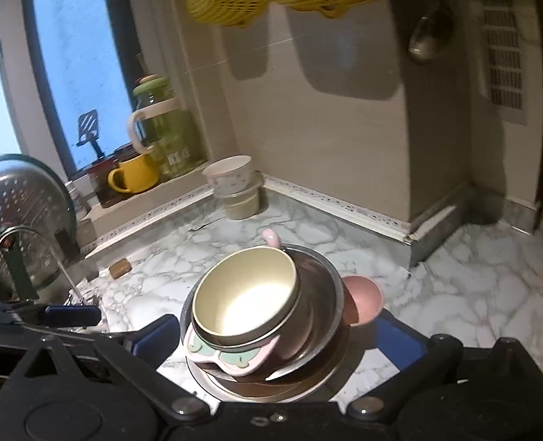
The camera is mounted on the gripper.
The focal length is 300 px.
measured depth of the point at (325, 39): 38.1 centimeters
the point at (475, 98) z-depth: 43.4 centimeters
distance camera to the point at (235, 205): 68.7 centimeters
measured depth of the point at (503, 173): 44.8 centimeters
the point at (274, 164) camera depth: 66.2 centimeters
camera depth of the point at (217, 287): 33.3 centimeters
